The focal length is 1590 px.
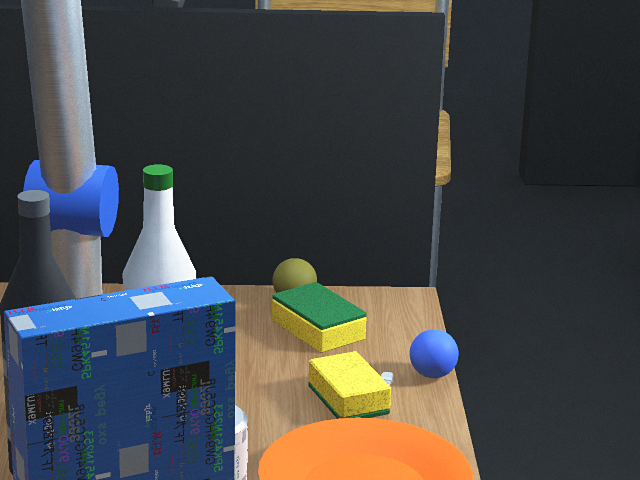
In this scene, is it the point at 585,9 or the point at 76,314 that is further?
the point at 585,9

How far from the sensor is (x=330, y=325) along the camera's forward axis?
1890 millimetres

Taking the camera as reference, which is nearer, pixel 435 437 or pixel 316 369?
pixel 435 437

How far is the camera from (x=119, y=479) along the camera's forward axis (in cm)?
138.7

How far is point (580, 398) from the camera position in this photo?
10.662 ft

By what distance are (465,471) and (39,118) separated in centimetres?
60.6

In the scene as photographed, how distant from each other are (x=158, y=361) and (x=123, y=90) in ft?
2.733

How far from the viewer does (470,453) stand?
169.5 centimetres

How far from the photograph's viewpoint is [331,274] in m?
2.242

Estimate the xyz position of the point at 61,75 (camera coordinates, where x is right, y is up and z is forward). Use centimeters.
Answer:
(-28.0, 17.8, 172.1)

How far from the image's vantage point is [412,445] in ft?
5.517

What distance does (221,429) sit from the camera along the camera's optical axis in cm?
141.4

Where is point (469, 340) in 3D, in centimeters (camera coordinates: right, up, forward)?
(32.7, -22.0, 347.7)

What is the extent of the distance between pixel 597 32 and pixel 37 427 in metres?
3.090

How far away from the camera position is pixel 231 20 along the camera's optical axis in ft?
6.861

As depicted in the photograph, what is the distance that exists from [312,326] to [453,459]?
31.6 cm

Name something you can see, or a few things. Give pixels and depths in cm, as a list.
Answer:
- ball (433, 353): 181.5 cm

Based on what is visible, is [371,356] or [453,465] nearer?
[453,465]
